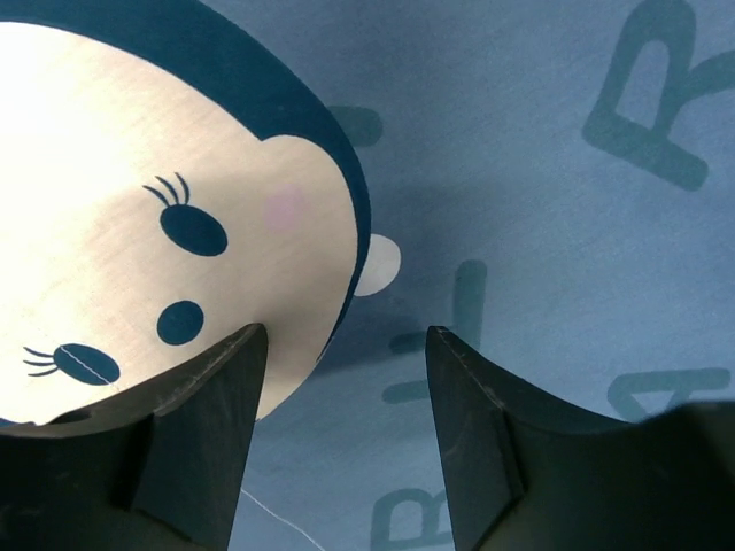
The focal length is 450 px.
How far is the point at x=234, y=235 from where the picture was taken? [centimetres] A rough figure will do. 13 centimeters
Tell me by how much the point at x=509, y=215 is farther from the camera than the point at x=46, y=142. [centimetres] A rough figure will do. 3 centimeters
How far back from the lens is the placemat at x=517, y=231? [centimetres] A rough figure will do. 14 centimeters
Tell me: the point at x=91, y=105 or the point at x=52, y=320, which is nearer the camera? the point at x=91, y=105
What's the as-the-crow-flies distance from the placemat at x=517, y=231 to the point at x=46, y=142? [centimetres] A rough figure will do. 13 centimeters
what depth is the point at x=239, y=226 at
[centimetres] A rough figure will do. 13 centimeters
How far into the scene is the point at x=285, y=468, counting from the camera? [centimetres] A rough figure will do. 17 centimeters
